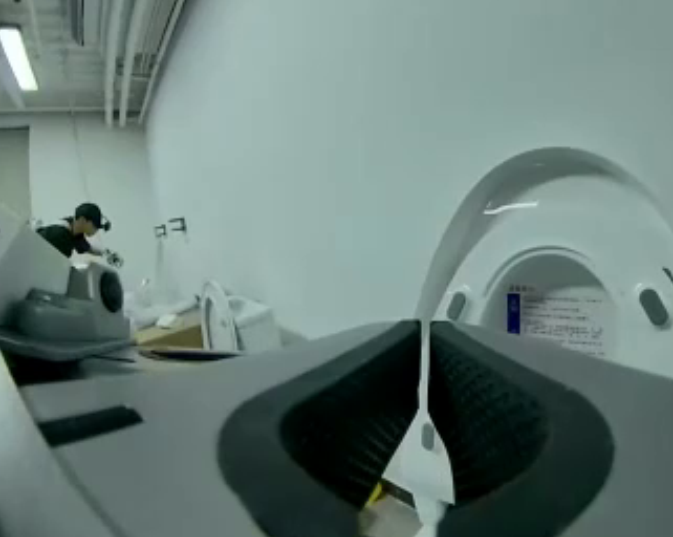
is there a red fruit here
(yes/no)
no
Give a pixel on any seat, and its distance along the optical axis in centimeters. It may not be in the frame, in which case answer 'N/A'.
573,286, 32.9 cm
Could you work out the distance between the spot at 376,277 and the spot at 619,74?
approximately 59.4 cm
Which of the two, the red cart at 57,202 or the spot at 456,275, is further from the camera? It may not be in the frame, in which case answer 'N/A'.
N/A
